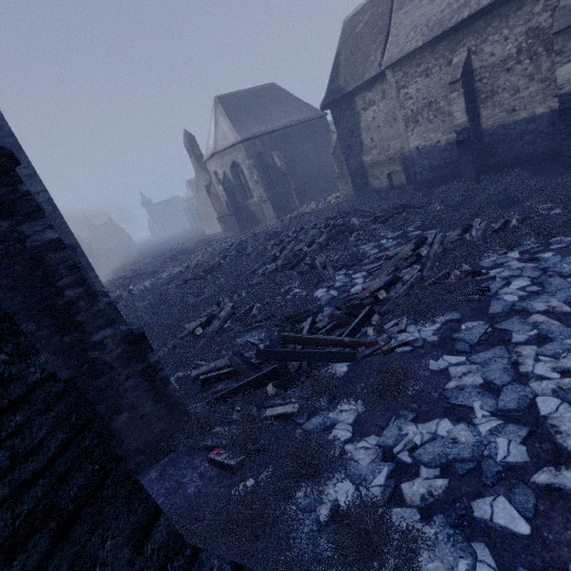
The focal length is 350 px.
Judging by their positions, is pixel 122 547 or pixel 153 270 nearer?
pixel 122 547

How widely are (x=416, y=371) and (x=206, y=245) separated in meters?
31.4

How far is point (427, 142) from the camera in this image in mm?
19335

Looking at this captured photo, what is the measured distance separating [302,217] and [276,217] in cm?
611

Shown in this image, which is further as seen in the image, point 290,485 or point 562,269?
point 562,269

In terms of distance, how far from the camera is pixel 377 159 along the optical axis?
2360cm

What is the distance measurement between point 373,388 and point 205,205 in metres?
47.4

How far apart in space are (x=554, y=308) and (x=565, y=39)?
40.7ft

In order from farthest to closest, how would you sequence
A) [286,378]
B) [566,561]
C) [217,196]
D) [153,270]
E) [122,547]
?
1. [217,196]
2. [153,270]
3. [286,378]
4. [566,561]
5. [122,547]

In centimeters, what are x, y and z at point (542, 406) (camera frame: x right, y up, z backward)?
(308, -145, -395)

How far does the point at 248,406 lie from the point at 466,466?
136 inches

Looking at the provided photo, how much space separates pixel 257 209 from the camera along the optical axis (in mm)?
32944

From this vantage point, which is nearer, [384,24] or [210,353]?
[210,353]

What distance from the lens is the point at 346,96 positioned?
77.0 ft

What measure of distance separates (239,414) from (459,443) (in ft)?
10.8

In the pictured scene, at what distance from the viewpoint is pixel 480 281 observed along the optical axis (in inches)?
286

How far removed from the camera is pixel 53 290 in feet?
16.5

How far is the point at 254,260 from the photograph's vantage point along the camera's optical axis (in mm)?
18348

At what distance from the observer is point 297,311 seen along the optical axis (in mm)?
9547

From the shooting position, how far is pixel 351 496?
383 cm

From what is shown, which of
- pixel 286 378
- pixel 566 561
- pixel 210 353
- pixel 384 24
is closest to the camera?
pixel 566 561

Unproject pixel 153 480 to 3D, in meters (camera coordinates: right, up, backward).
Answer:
(-2.10, -3.13, -5.50)

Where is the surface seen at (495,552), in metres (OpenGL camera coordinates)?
(1.85, -2.35, -2.86)
